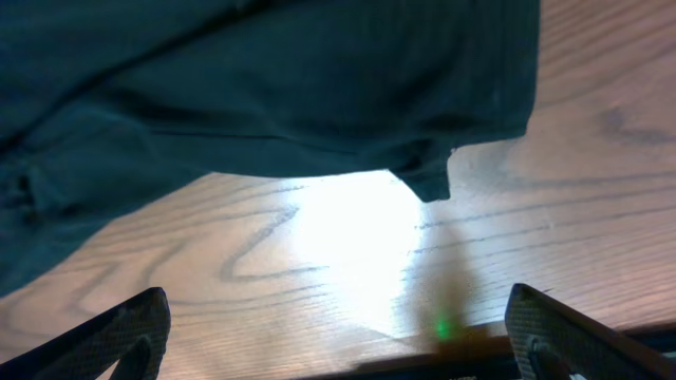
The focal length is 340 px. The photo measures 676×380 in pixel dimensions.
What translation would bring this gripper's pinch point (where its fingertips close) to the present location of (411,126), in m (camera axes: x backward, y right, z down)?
(-0.123, 0.049, -0.074)

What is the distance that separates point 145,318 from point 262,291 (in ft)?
0.792

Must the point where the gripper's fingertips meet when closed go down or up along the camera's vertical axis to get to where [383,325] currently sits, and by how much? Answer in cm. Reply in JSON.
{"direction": "down", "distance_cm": 9.3}

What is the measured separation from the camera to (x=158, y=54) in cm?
21.9

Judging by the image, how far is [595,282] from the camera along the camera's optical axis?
10.54 inches

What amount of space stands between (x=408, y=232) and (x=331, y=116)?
11.1 cm

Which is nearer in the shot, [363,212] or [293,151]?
[293,151]

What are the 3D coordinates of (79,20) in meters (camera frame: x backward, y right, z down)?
(-0.221, -0.166, -0.109)

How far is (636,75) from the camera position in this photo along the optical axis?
19.7cm

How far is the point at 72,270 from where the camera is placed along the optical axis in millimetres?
336

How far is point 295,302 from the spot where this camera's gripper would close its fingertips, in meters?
0.238

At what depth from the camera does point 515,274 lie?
0.274 meters

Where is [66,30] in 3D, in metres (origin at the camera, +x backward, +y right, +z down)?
(-0.225, -0.178, -0.105)

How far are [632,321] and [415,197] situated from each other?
8.48 inches

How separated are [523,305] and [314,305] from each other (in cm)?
25.3

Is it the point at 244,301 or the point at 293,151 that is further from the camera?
the point at 244,301

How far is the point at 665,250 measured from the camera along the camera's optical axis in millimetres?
247

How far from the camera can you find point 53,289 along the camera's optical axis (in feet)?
1.160

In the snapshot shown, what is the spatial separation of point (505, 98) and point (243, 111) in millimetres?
166

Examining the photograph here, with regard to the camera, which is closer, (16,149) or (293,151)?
(293,151)

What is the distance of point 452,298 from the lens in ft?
0.962

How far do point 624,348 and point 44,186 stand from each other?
0.366 m

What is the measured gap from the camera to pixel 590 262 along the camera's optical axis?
0.851 feet

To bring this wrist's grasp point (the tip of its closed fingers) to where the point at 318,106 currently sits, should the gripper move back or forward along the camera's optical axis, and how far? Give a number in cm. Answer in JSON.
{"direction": "forward", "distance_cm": 12.4}

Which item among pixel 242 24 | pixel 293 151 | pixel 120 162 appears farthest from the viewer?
pixel 120 162

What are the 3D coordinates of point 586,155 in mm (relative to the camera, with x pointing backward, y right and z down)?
(-222, 165, -21)

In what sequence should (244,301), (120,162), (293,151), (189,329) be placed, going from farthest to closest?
(189,329) → (244,301) → (120,162) → (293,151)
